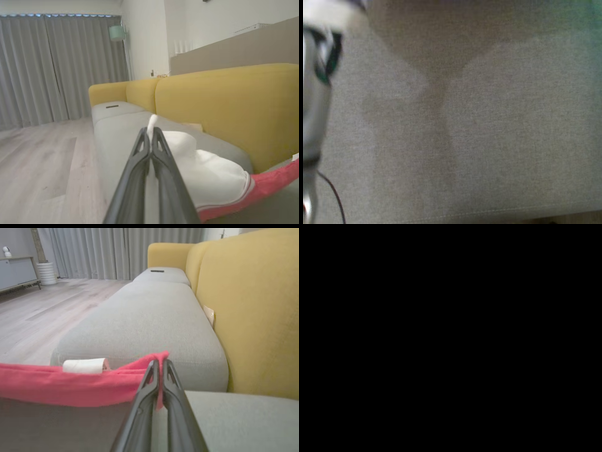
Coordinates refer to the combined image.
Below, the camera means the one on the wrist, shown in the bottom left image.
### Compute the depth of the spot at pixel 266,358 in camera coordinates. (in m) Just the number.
0.331

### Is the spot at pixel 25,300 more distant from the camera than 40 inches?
yes

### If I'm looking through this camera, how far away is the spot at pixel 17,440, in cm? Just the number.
19.5

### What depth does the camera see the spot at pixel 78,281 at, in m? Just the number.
3.347

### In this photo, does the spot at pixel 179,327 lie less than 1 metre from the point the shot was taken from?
yes

